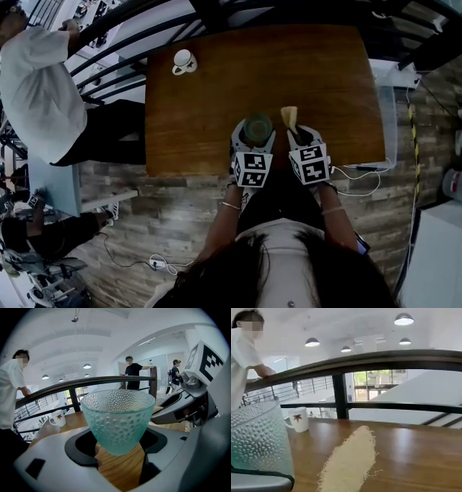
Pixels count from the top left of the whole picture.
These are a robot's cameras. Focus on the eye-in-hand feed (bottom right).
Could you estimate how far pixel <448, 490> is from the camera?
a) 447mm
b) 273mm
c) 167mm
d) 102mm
c
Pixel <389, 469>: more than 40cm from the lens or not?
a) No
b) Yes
a
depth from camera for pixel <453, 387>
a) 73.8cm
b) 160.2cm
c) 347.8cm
b
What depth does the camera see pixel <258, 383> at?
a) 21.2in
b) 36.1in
b
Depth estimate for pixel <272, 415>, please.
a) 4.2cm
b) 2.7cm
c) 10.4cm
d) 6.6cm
c
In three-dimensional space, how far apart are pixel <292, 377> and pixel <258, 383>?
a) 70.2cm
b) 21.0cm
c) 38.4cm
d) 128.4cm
c
